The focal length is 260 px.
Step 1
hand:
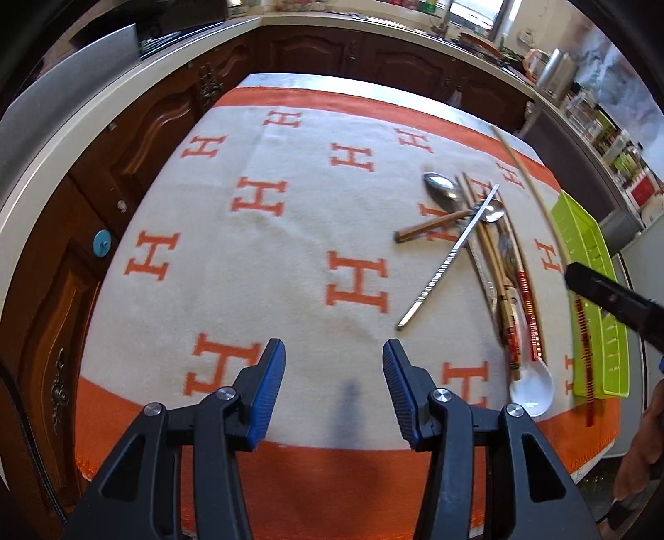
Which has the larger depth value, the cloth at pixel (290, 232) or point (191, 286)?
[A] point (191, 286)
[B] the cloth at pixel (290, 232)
B
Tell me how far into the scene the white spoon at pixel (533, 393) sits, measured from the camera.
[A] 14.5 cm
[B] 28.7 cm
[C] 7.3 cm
A
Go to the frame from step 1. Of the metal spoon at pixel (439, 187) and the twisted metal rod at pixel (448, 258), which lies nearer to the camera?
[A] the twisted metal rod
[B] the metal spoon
A
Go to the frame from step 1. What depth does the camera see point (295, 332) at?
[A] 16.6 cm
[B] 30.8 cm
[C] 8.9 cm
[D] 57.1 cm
A
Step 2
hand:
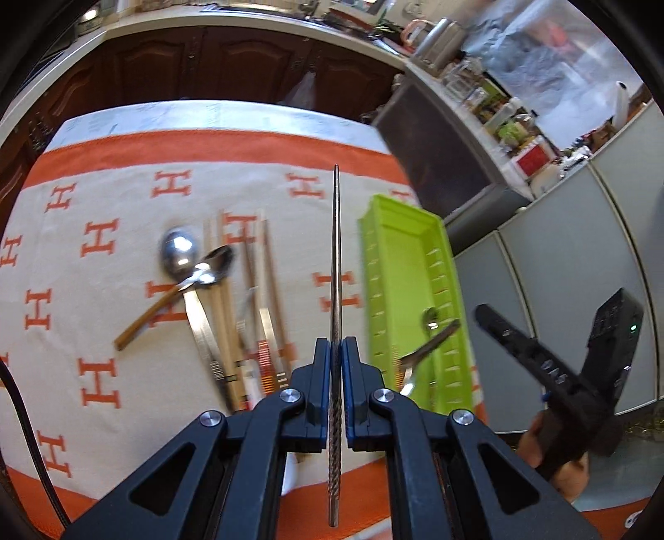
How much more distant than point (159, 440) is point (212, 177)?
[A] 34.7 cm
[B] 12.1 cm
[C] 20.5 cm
B
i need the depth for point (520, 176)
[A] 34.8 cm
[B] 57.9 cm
B
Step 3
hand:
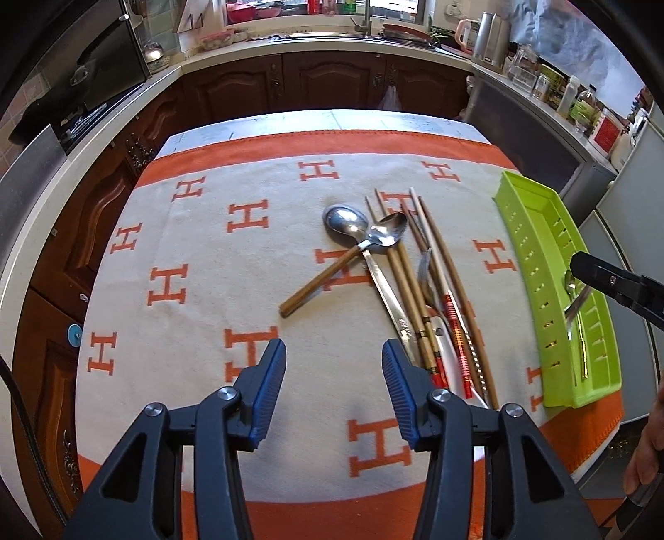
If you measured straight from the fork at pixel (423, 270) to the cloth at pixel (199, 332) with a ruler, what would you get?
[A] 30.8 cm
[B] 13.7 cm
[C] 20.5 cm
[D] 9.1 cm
C
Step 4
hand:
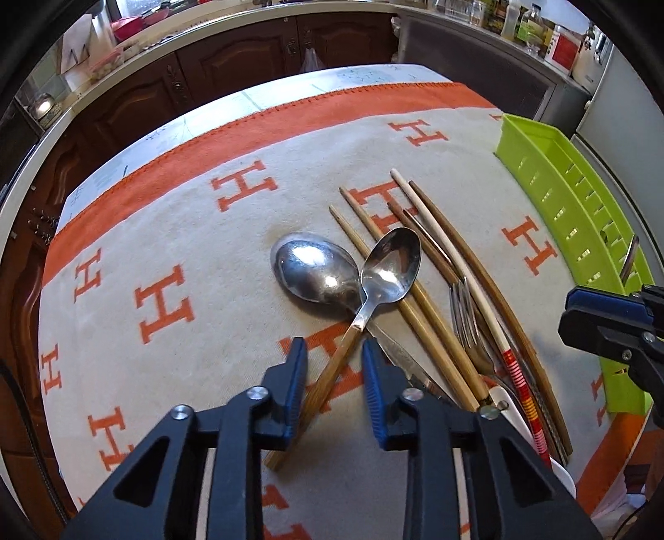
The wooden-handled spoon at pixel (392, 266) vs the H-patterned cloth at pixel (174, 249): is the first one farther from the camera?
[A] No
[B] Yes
A
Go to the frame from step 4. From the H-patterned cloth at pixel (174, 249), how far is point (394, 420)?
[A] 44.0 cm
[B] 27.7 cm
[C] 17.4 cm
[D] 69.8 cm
C
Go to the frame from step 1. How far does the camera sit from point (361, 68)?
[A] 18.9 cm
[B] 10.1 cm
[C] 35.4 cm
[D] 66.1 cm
D
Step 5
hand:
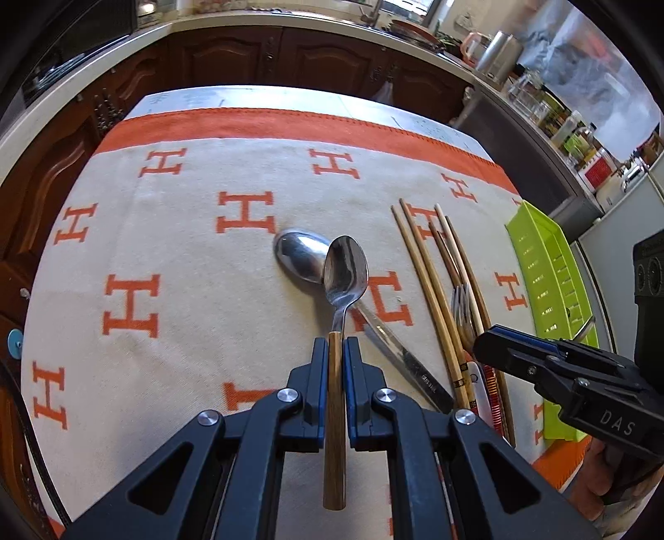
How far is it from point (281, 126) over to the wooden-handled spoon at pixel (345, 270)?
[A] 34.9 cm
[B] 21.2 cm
B
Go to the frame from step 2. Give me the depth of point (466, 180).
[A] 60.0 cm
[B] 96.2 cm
A
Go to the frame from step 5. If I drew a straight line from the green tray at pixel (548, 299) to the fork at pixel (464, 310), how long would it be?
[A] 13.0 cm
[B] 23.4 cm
A
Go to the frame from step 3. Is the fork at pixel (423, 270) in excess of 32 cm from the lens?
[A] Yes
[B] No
B
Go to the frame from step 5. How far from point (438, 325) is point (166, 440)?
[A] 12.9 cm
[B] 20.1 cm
B
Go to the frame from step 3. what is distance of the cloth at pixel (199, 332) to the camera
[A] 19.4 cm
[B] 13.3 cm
A
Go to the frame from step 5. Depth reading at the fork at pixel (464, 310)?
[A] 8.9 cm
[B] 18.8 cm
B
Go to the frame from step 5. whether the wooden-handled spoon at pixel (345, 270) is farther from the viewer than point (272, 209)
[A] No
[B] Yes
A
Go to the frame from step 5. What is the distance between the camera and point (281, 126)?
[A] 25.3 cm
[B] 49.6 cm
A
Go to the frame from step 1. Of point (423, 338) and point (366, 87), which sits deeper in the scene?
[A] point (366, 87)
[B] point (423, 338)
A
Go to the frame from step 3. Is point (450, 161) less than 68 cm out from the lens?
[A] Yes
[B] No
A
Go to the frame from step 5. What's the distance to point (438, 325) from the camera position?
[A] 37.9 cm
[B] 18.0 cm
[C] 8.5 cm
B
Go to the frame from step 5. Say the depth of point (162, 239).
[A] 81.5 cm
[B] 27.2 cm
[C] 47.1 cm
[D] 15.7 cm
D
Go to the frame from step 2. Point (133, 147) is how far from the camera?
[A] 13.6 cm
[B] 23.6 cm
B
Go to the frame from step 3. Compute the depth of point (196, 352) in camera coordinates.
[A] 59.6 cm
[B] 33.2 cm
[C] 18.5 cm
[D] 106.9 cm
C
